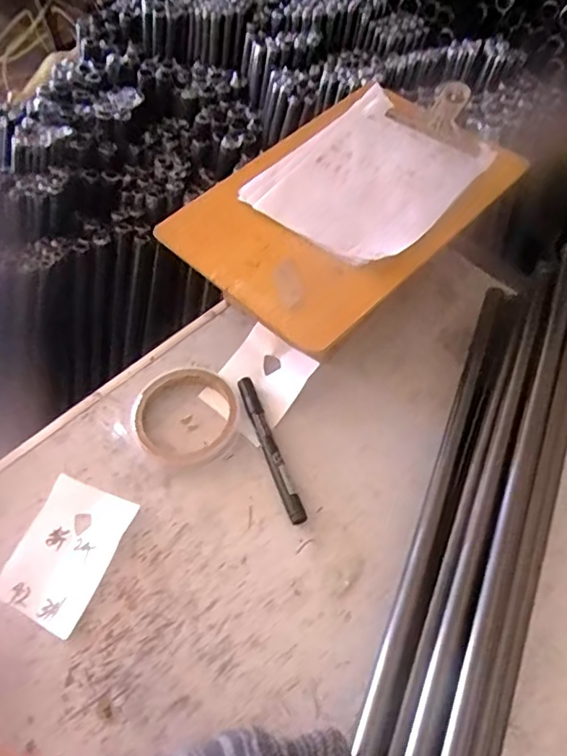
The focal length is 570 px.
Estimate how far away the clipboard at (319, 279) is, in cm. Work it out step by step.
Edge pixels: (232, 301), (460, 96)
Physical size parallel to the image plane: about 26.5 cm
Size in pixels = sqrt((460 - 232)^2 + (301 - 96)^2) = 307 px
Depth = focal length * physical size / size in pixels = 570 * 26.5 / 307 = 49.2 cm
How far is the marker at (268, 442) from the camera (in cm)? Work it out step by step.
Edge pixels: (241, 378), (301, 524)
Physical size parallel to the image plane: about 13.5 cm
Size in pixels = sqrt((301 - 241)^2 + (524 - 378)^2) = 158 px
Depth = focal length * physical size / size in pixels = 570 * 13.5 / 158 = 48.7 cm
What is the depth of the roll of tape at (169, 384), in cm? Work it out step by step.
Edge pixels: (131, 416), (238, 416)
Physical size parallel to the image plane: about 9.4 cm
Size in pixels = 238 - 131 = 107 px
Depth = focal length * physical size / size in pixels = 570 * 9.4 / 107 = 50.1 cm
